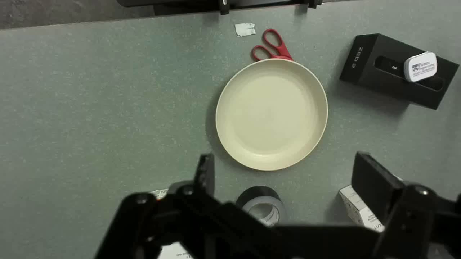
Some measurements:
1. How wide is the plate at [272, 107] from the gripper's point of view? Give it in metres.
The physical width of the plate at [272, 107] comes out to 0.252 m.
2. Work out how far the tape at [258, 200] is from the plate at [272, 107]. Give it in metres.
The plate at [272, 107] lies at a distance from the tape at [258, 200] of about 0.219 m.
